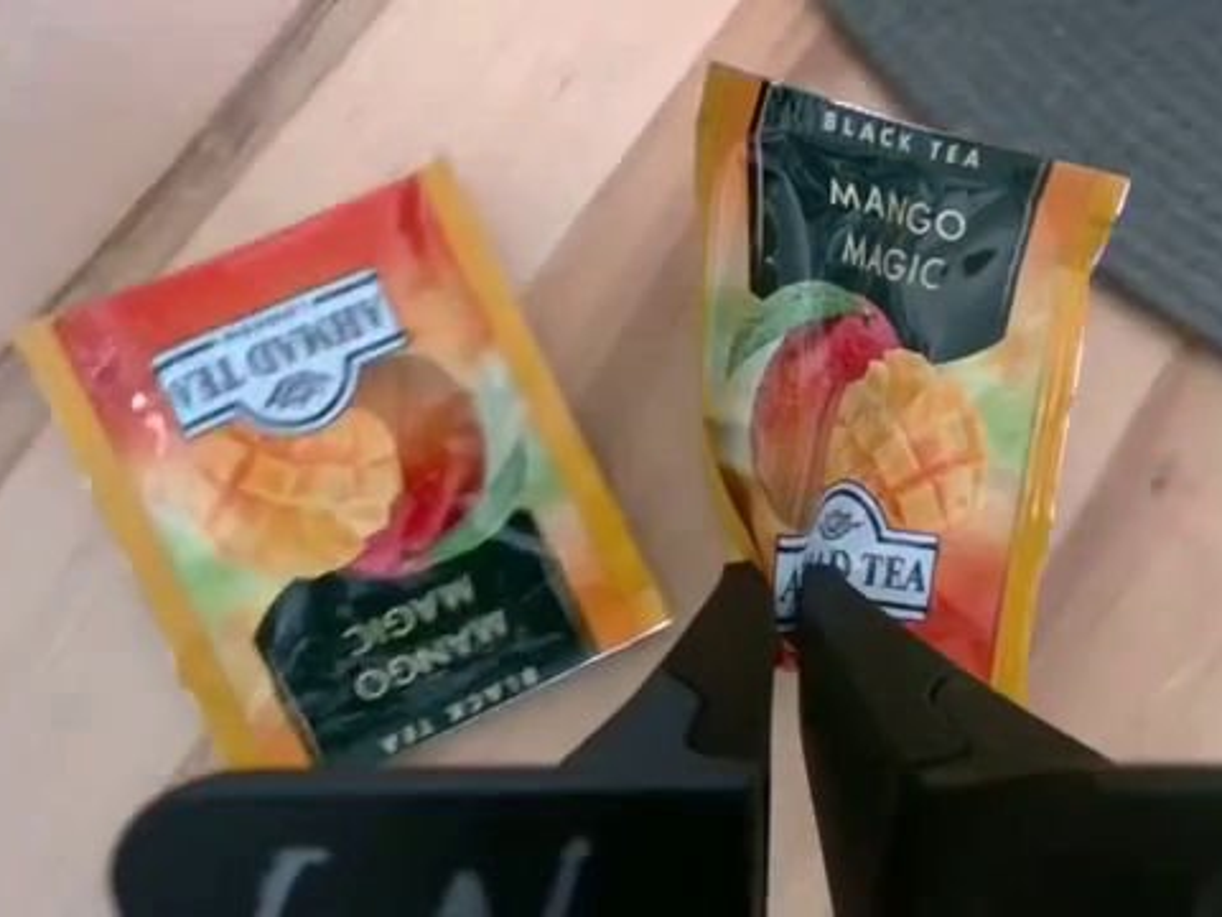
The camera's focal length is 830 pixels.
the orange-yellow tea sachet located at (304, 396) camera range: 11.6 centimetres
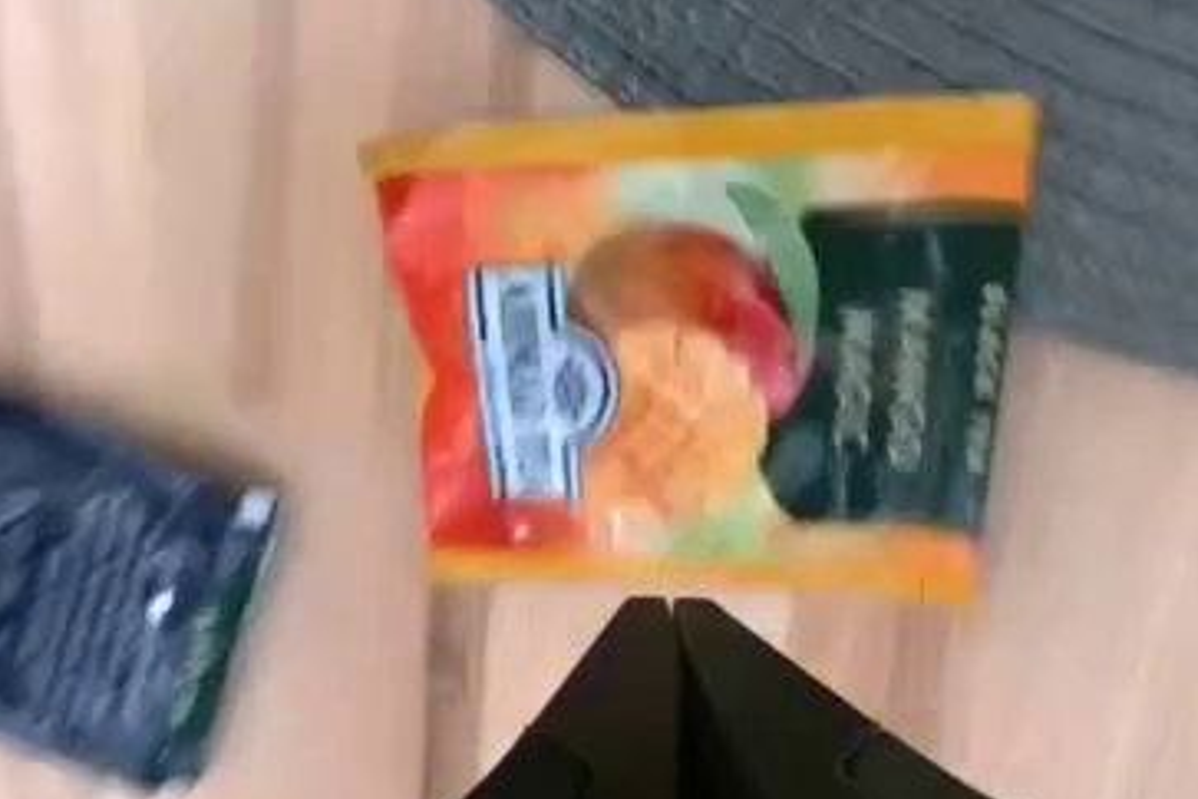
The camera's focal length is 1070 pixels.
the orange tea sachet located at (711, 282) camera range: 12.8 centimetres
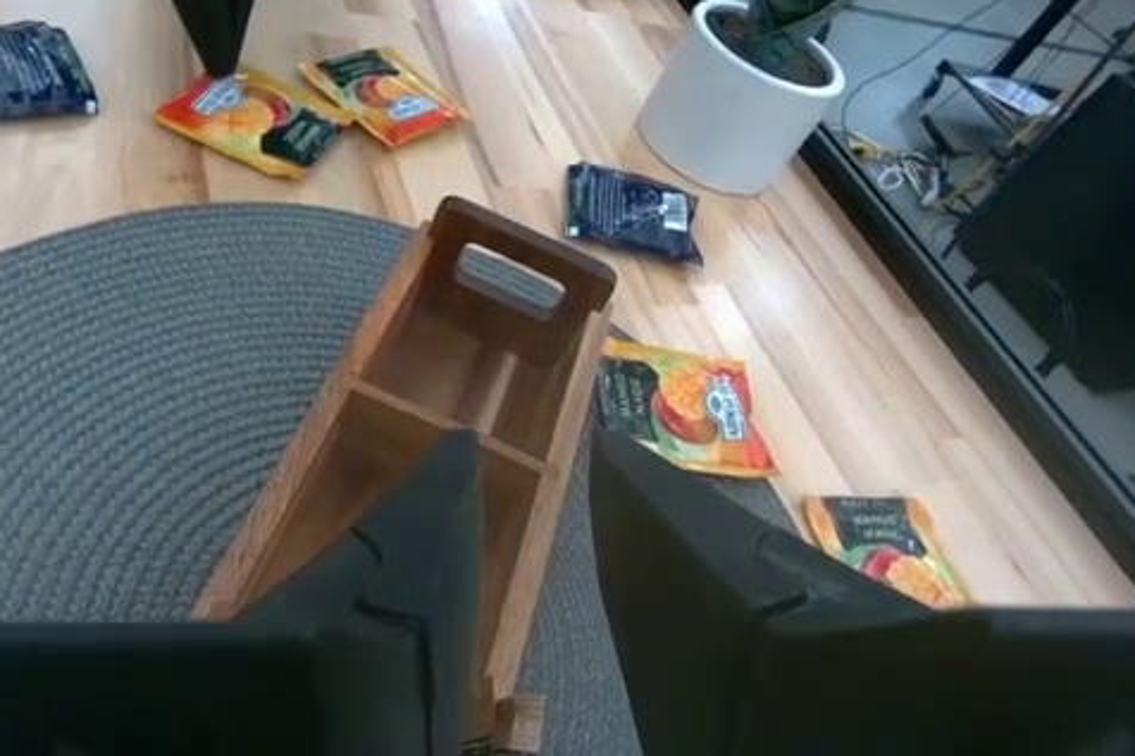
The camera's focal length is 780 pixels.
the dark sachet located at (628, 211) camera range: 40.8 centimetres
